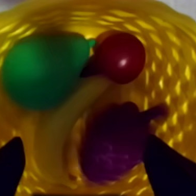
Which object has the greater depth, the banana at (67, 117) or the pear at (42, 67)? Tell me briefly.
That's the banana.
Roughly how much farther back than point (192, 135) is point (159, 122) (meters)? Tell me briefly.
Roughly 0.037 metres farther from the camera.
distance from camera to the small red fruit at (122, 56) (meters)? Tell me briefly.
I'd say 0.171 metres.
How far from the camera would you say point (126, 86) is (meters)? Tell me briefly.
Depth: 0.210 metres.
